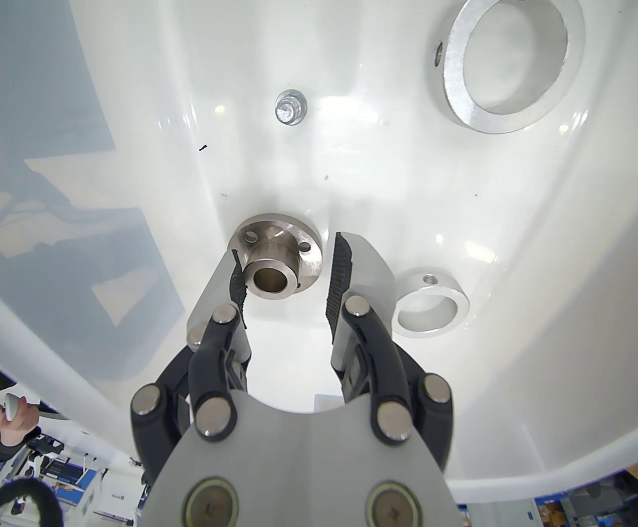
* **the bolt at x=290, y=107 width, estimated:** 13 millimetres
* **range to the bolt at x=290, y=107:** 96 millimetres
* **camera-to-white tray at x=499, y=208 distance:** 117 millimetres
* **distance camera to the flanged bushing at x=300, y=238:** 127 millimetres
